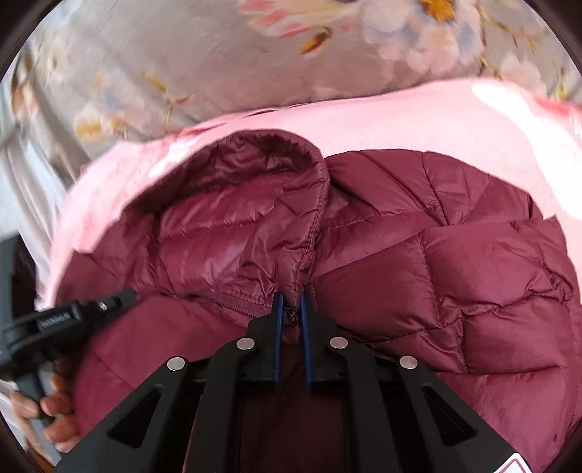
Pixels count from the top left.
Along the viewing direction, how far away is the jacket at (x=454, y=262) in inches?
3.4
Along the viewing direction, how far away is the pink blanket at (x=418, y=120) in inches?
7.3
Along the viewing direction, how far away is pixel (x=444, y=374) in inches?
2.9
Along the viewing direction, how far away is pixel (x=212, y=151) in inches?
7.8
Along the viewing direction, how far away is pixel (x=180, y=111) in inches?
14.1
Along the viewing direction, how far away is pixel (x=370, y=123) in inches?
8.0
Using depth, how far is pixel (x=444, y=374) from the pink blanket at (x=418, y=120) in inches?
9.1
